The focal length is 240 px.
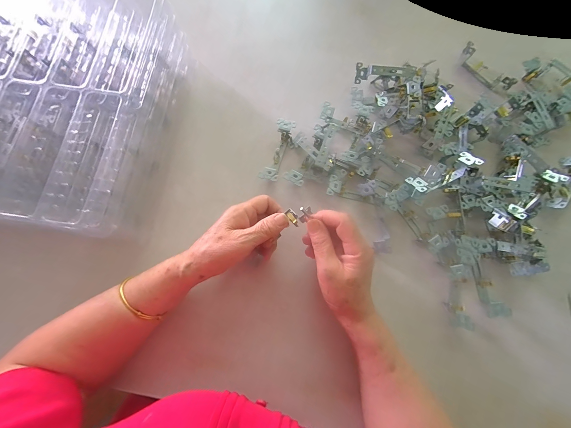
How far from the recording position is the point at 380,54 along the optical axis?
1.497ft

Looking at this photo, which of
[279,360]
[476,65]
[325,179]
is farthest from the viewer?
[476,65]

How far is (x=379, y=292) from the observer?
35.8cm

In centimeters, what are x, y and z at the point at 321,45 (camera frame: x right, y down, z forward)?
(6.7, -31.8, 45.4)

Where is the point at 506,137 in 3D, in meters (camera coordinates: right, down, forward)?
(0.356, -0.123, 0.389)

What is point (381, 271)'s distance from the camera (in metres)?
0.37

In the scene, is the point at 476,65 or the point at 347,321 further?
the point at 476,65

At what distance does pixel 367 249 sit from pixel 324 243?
49 mm

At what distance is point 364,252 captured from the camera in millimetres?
277

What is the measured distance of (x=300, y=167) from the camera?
396 mm

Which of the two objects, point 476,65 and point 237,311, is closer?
point 237,311

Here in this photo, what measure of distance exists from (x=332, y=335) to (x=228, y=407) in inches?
6.01

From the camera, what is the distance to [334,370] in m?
0.32

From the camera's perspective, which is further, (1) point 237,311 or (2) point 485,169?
(2) point 485,169

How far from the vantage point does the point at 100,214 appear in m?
0.29

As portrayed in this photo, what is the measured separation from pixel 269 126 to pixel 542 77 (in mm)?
492

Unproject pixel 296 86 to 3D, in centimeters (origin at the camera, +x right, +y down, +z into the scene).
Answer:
(2.0, -22.9, 43.2)

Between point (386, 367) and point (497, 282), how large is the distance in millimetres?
221

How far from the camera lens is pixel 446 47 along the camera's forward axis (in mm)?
446

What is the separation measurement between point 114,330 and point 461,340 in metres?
0.44

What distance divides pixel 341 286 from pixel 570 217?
1.379ft

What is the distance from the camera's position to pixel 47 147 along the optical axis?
0.32 m

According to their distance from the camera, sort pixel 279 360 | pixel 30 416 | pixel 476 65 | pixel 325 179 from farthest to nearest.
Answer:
pixel 476 65, pixel 325 179, pixel 279 360, pixel 30 416
